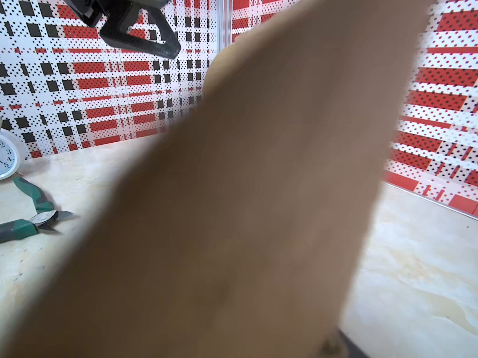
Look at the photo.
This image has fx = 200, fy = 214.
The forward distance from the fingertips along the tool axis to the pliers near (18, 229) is 13.4 centimetres.
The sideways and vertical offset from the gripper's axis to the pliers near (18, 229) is 23.5 centimetres left and 8.1 centimetres down.
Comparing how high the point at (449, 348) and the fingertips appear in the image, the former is lower.
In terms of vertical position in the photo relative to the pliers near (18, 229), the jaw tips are further down.
